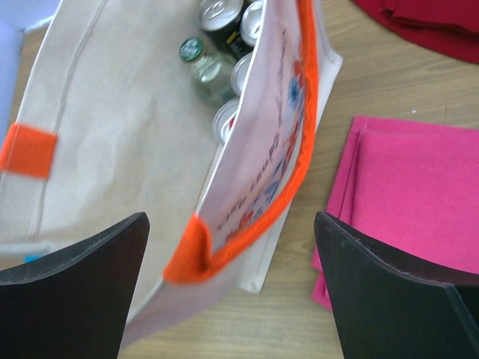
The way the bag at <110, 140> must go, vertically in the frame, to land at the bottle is up.
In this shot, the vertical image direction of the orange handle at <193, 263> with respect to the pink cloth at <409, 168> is down.
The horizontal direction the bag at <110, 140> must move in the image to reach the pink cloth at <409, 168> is right.
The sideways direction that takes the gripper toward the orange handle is left.
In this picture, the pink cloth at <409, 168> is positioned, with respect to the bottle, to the right.
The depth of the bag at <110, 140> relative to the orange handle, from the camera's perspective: farther.
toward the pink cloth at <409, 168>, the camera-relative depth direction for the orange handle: farther
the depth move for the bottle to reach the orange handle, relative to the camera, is closer
